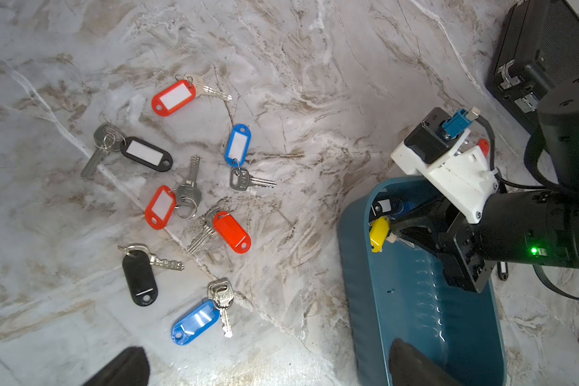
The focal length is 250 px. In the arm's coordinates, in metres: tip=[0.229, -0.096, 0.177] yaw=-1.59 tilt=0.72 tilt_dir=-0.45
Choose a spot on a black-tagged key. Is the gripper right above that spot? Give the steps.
Black-tagged key: pixel (383, 205)
Going straight down, the gripper lands at: (211, 299)
Offset right in the picture ≈ 0.206 m
Offset up in the picture ≈ 0.098 m
Picture right, in the arm's axes = (cos(yaw), sin(yaw)) = (cos(-1.59), sin(-1.59)) = (-0.019, -1.000)
Picture up, in the arm's axes = (-sin(yaw), cos(yaw)) = (1.000, -0.019)
Move = offset right · picture right + offset up · picture up = 0.206 · (-0.019, -1.000) + 0.098 · (1.000, -0.019) = (0.094, -0.208) m
New position = tip + move = (0.229, -0.096) + (0.094, -0.208) = (0.323, -0.304) m
Length of the move = √(0.094² + (-0.208)²) = 0.228 m
Lined up (within 0.02 m)? 0.228 ≥ 0.02, so no
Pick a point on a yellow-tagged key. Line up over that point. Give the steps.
Yellow-tagged key: pixel (378, 233)
Going straight down, the gripper lands at: (211, 299)
Offset right in the picture ≈ 0.192 m
Offset up in the picture ≈ 0.065 m
Picture right, in the arm's axes = (cos(yaw), sin(yaw)) = (cos(-1.59), sin(-1.59)) = (-0.019, -1.000)
Picture up, in the arm's axes = (-sin(yaw), cos(yaw)) = (1.000, -0.019)
Move = offset right · picture right + offset up · picture up = 0.192 · (-0.019, -1.000) + 0.065 · (1.000, -0.019) = (0.061, -0.193) m
New position = tip + move = (0.229, -0.096) + (0.061, -0.193) = (0.290, -0.289) m
Length of the move = √(0.061² + (-0.193)²) = 0.202 m
Lined up before moving (within 0.02 m)? 0.202 ≥ 0.02, so no
